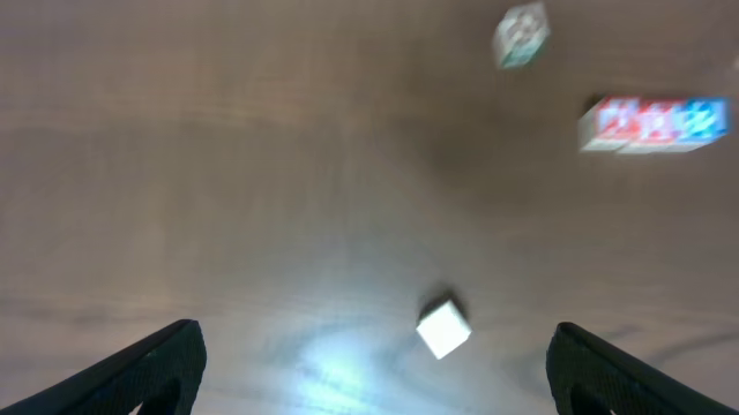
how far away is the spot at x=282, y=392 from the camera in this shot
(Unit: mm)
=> The spot at x=282, y=392 is at a depth of 336 millimeters.
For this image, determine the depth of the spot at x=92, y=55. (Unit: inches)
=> The distance between the lens and the spot at x=92, y=55 is 16 inches.
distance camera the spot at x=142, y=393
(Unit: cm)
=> The z-distance from the camera to the spot at x=142, y=393 is 7 centimeters.
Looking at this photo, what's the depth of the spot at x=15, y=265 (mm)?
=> Measured from the camera, the spot at x=15, y=265 is 378 millimeters away.
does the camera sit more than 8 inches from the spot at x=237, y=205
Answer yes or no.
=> Yes.
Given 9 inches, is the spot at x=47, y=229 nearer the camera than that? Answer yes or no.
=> No.
